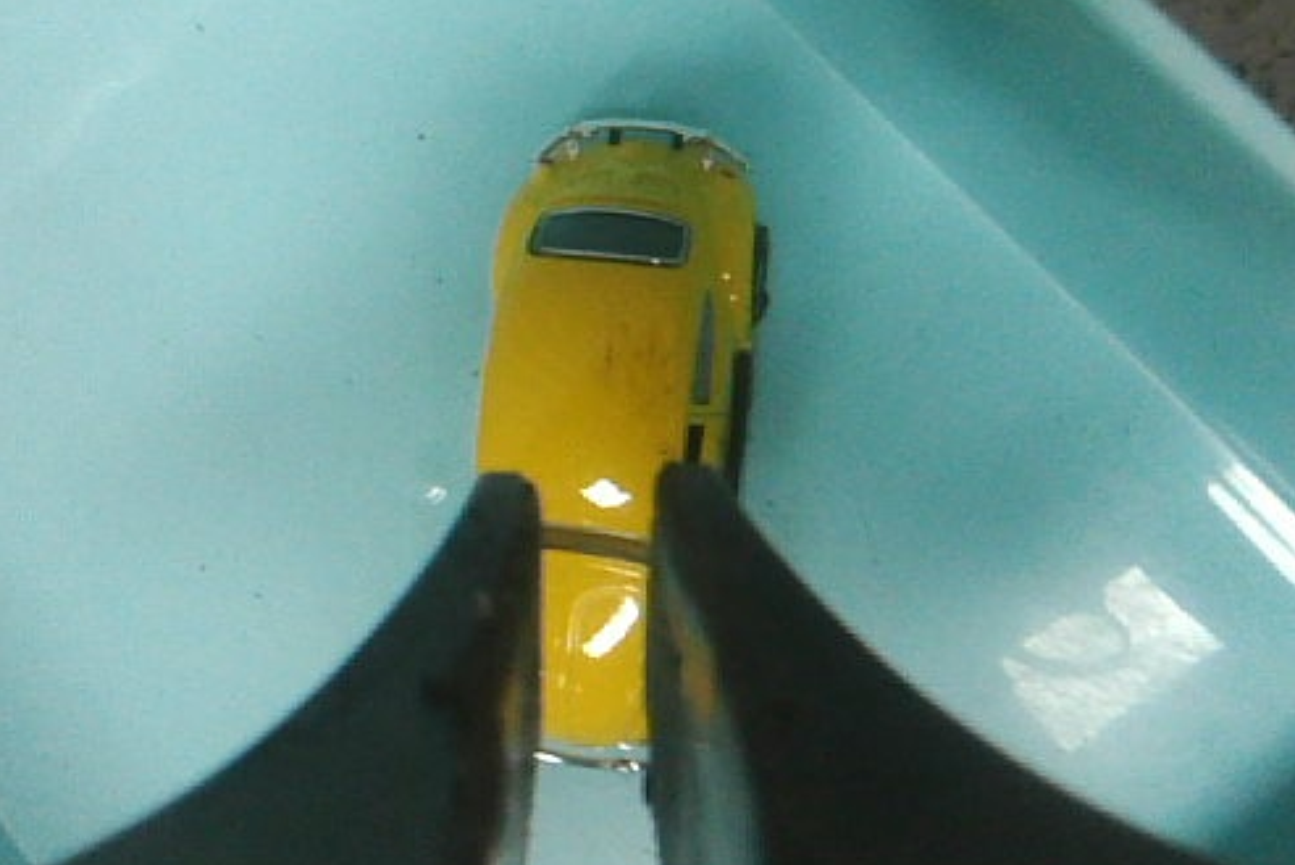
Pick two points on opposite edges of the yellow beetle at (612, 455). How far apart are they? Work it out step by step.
Real size ≈ 10.4 cm
Endpoints: (583, 761), (645, 125)
Apparent size = sqrt((645 - 583)^2 + (761 - 125)^2) = 639 px
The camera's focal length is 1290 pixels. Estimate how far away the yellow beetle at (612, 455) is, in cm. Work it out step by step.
Distance from the camera = focal length * real size / apparent size = 1290 * 10.4 / 639 = 21.0 cm
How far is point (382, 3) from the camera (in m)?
0.25
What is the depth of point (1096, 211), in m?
0.20
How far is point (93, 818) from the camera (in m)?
0.25
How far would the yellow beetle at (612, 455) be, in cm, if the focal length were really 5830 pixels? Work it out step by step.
Distance from the camera = focal length * real size / apparent size = 5830 * 10.4 / 639 = 94.9 cm
